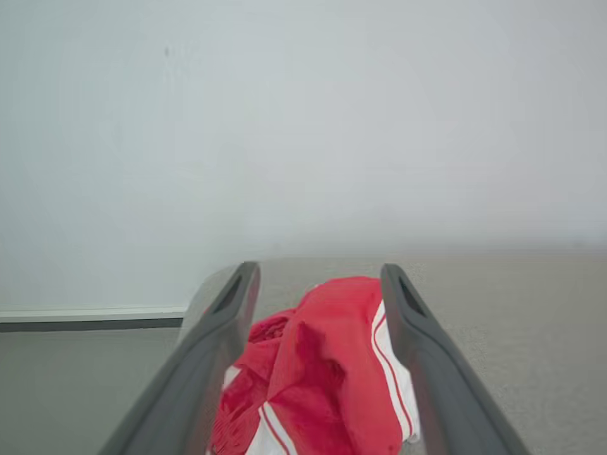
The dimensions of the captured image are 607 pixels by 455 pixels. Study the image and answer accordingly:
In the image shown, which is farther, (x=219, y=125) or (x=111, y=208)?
(x=111, y=208)

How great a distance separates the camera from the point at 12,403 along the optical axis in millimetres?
599

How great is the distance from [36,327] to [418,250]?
90.4 centimetres

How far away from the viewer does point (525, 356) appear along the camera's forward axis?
0.335 metres

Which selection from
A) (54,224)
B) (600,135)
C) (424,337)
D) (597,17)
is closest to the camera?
(424,337)

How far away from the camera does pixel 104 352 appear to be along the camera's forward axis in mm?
704

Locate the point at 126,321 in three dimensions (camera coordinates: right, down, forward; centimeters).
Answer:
(-42.2, 22.5, 73.3)

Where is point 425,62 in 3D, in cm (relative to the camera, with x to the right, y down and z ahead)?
(16.2, -22.0, 41.1)

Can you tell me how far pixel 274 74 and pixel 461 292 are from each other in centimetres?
40.0

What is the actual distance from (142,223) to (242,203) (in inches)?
7.42

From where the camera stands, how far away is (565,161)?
48.7 centimetres

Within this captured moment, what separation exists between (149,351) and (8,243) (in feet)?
1.141

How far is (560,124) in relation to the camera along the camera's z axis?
451mm

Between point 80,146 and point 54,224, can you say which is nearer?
point 80,146

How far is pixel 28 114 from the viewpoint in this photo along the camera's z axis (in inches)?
17.92

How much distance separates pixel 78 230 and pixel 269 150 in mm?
391

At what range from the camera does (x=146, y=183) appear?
0.524 meters

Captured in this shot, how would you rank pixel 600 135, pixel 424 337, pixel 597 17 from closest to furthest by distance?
pixel 424 337 < pixel 597 17 < pixel 600 135

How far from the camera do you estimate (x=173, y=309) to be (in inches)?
28.39

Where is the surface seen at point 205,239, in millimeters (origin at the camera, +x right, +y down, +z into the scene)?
(-188, 23, 596)

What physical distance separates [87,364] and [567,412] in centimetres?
86.5

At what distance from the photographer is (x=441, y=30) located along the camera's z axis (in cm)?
38.9

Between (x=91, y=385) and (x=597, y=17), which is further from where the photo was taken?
(x=91, y=385)
